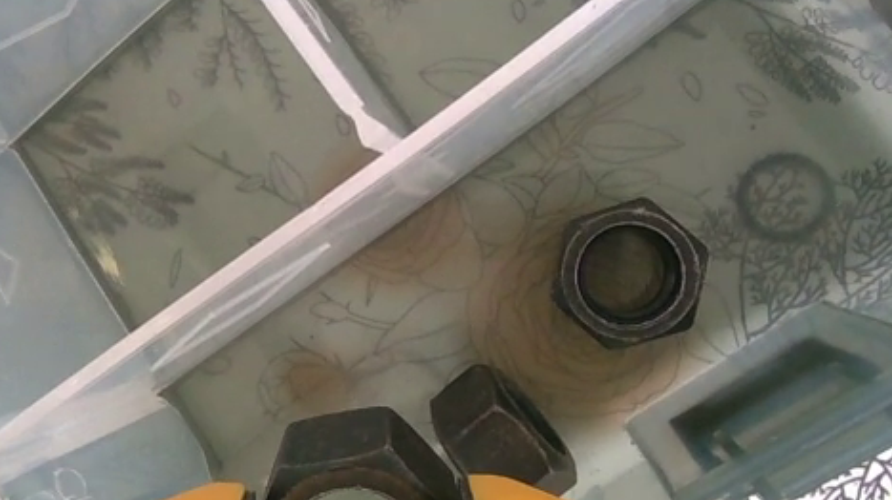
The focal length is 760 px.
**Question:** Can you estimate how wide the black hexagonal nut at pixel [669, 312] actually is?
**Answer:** approximately 2.3 centimetres

